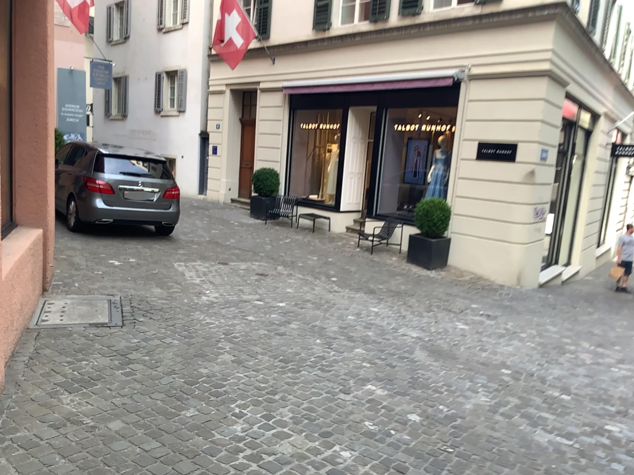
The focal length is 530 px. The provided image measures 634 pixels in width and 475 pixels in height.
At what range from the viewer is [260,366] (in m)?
3.84

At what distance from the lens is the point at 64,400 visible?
2910 millimetres

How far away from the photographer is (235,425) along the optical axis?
2895mm

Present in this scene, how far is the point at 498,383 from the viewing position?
4.29m

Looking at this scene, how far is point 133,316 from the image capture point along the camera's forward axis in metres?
4.62

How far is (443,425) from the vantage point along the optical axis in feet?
10.8

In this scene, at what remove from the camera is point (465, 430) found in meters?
3.26

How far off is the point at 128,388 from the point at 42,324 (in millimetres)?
1355

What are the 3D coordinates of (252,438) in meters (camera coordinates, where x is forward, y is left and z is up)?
(2.78, 0.31, -1.06)

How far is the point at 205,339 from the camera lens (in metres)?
4.30

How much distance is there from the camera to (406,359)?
4.56 metres

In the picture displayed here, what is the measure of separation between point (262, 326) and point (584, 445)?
106 inches

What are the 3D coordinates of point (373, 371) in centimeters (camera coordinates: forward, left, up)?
(409, -48, -104)

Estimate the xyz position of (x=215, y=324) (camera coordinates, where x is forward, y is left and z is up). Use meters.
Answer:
(4.73, 0.86, -0.77)

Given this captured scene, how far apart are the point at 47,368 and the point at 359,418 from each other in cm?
196
